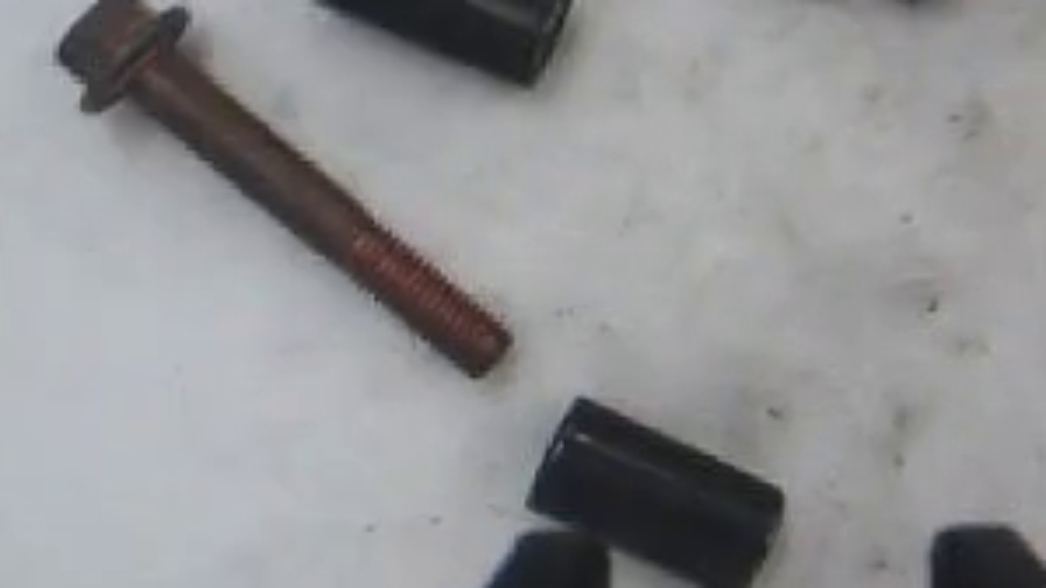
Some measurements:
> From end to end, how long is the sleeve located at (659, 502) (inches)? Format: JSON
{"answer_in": 1.4}
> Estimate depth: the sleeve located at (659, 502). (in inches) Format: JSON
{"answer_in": 9.4}
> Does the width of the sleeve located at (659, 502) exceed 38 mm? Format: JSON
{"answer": false}
